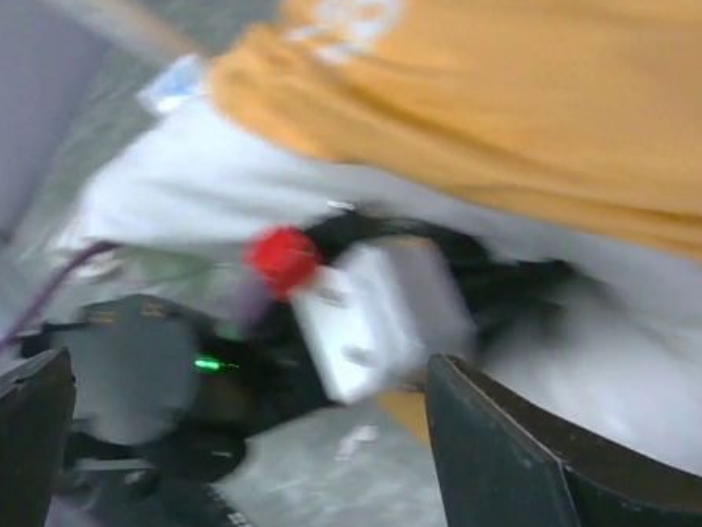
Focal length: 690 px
1. quick check: pixel (459,152) or pixel (160,57) closer to cam? Answer in a sentence.
Measured from the camera, the closer of pixel (459,152) and pixel (160,57) is pixel (459,152).
2. How far does the pillow located at (701,364) sit from pixel (135,56), in meters? Answer in a sentence.
As the crow flies, pixel (135,56) to the pillow located at (701,364) is 0.651m.
3. Who's closer to the camera, pixel (135,56) or the pillowcase located at (622,64)? Answer in a sentence.
Looking at pixel (135,56) and the pillowcase located at (622,64), what sits nearer the lens is the pillowcase located at (622,64).
4. What depth does the camera see pixel (641,8) at, in meters? Tell me briefly.
Pixel (641,8) sits 0.255m from the camera.
5. Estimate the distance that separates pixel (160,57) and the pillowcase located at (622,64). Use meters. Answer in a sentence.
The distance separating pixel (160,57) and the pillowcase located at (622,64) is roughly 0.298m.
